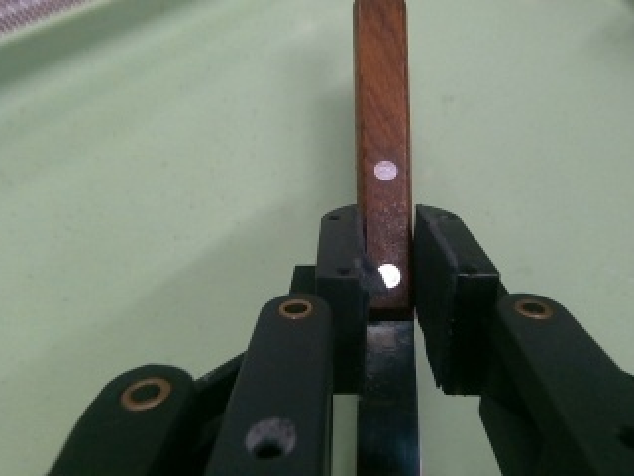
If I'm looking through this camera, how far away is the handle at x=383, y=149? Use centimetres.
10 cm, roughly.
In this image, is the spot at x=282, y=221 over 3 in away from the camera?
Yep.
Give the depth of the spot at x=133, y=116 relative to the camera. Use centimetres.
Maybe 13 cm.
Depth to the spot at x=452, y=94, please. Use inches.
7 in.
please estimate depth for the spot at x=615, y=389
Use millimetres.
I'd estimate 52 mm.
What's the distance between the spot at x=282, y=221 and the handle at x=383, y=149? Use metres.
That's roughly 0.04 m.
